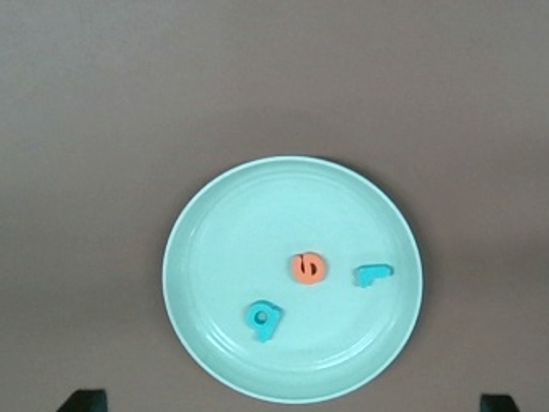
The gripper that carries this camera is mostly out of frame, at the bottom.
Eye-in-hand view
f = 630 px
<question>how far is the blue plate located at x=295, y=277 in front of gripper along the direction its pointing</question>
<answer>About 32.8 cm.</answer>
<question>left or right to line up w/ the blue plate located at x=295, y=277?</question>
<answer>Confirmed: left.</answer>
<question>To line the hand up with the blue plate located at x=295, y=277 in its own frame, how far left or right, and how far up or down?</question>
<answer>It's 2.2 cm left and 5.7 cm down.</answer>
